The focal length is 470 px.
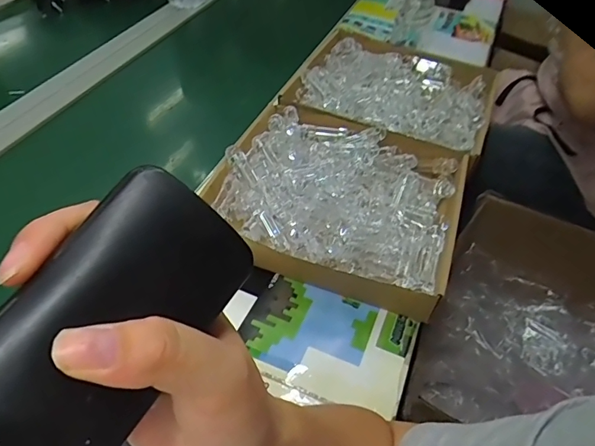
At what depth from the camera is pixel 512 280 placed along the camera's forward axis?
806 mm

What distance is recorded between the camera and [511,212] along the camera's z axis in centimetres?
80.4

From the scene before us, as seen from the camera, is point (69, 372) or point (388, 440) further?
point (388, 440)

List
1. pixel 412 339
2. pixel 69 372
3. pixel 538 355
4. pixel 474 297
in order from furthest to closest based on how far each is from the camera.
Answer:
1. pixel 474 297
2. pixel 538 355
3. pixel 412 339
4. pixel 69 372

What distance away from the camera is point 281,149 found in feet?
2.148

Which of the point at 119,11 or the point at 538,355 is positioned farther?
the point at 119,11

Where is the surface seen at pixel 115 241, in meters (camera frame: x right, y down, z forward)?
(-0.057, 0.006, 0.146)

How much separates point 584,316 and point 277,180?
600 mm

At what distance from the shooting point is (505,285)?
2.683 ft

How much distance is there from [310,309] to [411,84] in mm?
482

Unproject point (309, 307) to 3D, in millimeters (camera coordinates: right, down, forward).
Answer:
(14, 98, 538)

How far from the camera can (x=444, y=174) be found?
2.216ft

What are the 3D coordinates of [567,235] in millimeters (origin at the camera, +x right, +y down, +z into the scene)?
(432, 20, 749)

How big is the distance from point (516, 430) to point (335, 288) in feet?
0.920

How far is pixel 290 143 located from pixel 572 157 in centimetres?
53.2

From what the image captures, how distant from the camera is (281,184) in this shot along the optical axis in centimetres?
57.0

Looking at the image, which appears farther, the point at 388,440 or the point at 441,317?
the point at 441,317

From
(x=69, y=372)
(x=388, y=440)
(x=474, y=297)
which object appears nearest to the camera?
(x=69, y=372)

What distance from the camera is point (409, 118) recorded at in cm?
73.1

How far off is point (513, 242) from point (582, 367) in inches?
9.43

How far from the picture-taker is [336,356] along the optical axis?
49.5 cm

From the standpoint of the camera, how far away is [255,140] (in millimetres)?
651

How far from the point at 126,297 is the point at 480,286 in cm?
81.8
